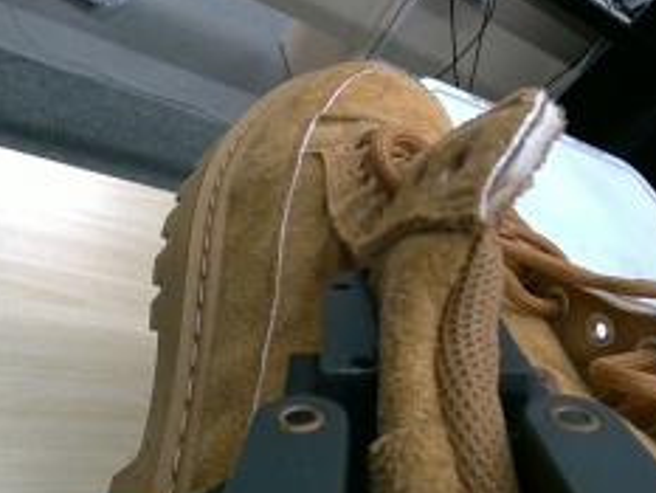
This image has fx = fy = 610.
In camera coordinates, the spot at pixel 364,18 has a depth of 1592 mm.
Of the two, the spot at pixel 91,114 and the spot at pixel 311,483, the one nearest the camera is the spot at pixel 311,483.
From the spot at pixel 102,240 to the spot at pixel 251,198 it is 255 mm.
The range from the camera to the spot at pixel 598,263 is 332 mm.
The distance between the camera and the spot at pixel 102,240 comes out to 388 mm.
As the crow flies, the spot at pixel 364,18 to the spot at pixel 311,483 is 1651 mm.
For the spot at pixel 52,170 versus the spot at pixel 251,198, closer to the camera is the spot at pixel 251,198.
